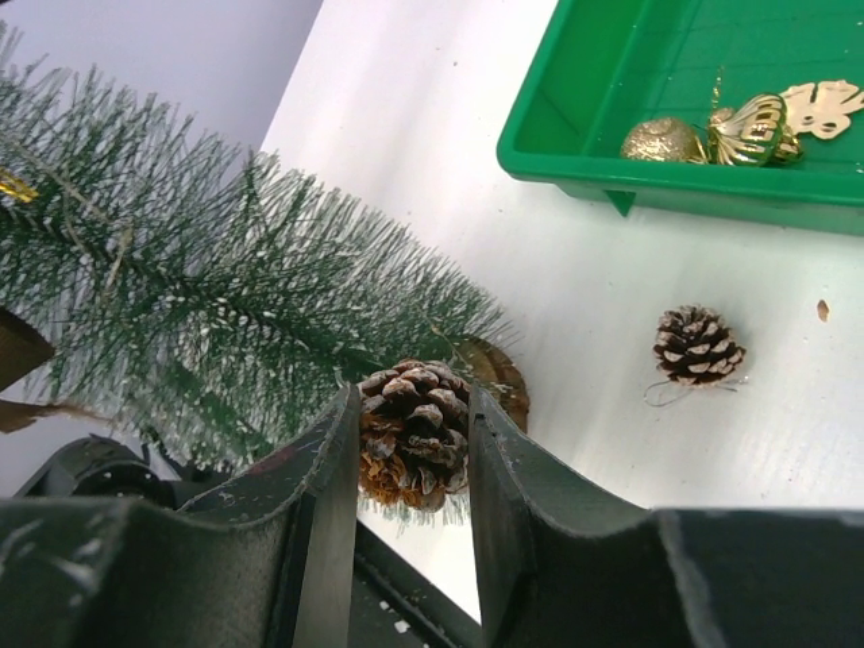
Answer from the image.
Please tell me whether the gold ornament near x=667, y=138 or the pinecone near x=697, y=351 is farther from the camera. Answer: gold ornament
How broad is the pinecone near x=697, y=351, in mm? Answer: 37
